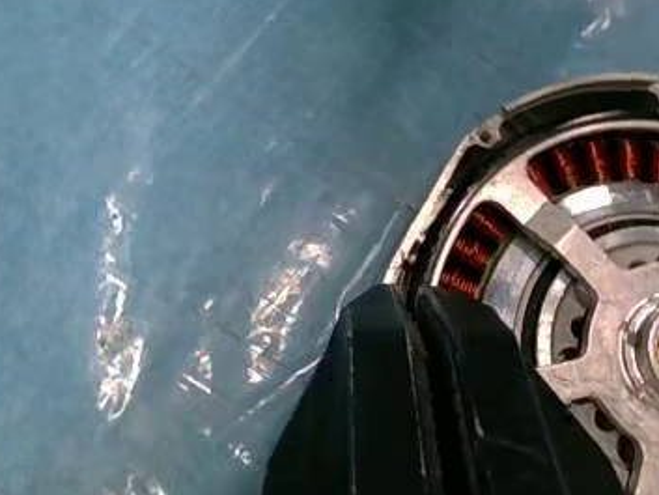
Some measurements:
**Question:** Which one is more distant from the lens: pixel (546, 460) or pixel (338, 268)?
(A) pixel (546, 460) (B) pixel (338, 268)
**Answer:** B

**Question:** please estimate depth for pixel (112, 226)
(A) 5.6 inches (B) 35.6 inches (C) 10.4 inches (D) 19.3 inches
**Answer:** A

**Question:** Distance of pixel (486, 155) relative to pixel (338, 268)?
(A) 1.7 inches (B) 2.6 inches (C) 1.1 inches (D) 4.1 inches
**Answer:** A

